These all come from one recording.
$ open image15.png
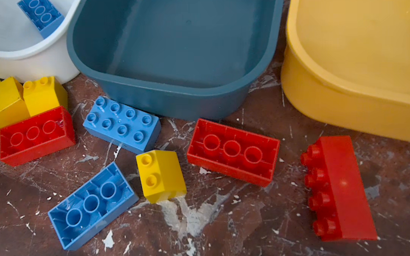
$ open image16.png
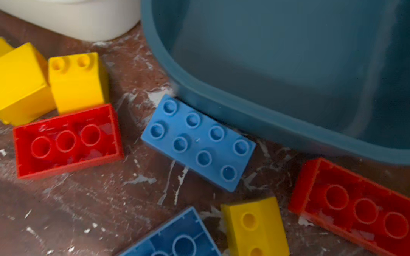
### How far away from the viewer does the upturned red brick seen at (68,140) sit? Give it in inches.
5.9 inches

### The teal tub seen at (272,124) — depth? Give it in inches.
4.7 inches

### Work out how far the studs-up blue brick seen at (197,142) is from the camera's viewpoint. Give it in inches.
6.2 inches

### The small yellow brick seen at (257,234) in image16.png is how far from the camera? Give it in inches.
5.6 inches

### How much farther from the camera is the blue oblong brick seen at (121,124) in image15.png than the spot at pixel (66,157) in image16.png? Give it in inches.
2.6 inches

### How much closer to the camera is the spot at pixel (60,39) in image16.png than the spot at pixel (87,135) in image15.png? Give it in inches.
2.1 inches

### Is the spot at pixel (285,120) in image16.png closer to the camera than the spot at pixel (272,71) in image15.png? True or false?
true

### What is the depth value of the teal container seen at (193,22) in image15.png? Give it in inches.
11.1 inches

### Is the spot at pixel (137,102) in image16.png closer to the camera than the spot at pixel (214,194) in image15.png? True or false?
true

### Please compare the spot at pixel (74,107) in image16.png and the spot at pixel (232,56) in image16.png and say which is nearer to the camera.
the spot at pixel (74,107) in image16.png

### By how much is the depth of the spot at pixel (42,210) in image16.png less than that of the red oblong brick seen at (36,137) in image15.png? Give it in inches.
2.0 inches

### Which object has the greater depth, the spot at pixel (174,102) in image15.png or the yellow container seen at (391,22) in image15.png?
the yellow container seen at (391,22) in image15.png

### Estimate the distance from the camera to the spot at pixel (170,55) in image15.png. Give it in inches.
10.4 inches

